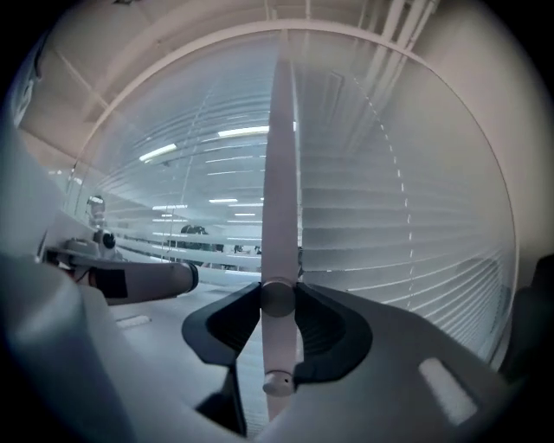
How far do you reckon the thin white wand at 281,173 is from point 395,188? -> Estimated: 17.3 cm.
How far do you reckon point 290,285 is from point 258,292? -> Estimated: 2.6 cm.
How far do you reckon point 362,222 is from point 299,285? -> Estimated: 11.8 cm.
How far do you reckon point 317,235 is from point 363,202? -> Estimated: 7.8 cm.
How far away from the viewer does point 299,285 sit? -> I'd say 9.4 cm.
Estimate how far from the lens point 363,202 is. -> I'd say 15.5 cm.
